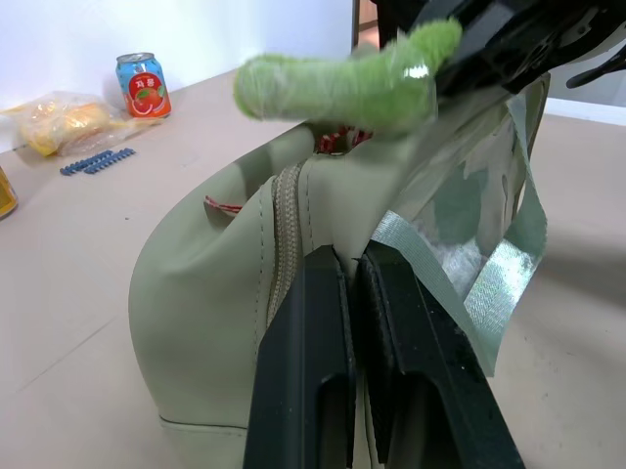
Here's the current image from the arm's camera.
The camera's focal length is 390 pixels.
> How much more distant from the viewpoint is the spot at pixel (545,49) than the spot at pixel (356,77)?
4.4 cm
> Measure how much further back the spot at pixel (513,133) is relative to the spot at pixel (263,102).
9.0 cm
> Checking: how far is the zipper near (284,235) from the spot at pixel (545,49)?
11.4 cm
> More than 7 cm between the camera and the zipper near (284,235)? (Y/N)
Y
